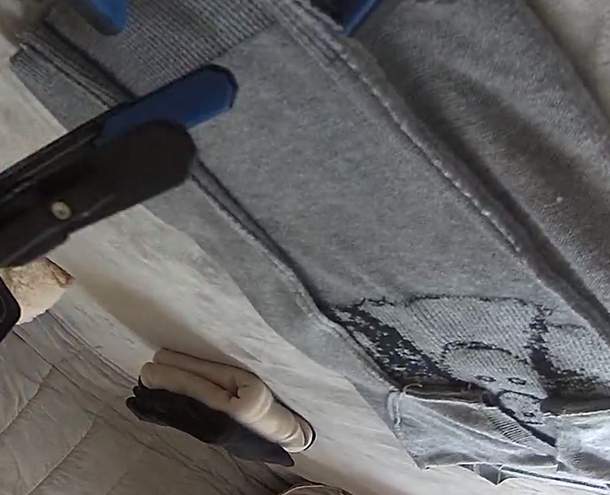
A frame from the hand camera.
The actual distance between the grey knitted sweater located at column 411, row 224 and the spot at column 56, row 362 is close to 86.6 centimeters.
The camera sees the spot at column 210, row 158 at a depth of 26.6 centimeters.
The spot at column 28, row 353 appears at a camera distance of 89.2 centimeters.
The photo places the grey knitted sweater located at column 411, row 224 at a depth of 23.3 centimeters.
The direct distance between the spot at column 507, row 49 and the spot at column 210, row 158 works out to 16.1 centimeters.
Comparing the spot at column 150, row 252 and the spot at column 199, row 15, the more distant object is the spot at column 150, row 252.
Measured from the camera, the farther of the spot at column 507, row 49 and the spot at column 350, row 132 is the spot at column 350, row 132.
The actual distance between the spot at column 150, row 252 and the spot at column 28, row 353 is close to 60.1 centimeters.
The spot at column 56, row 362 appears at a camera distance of 92.8 centimeters.
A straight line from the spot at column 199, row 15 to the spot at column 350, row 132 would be 6.7 centimeters long.
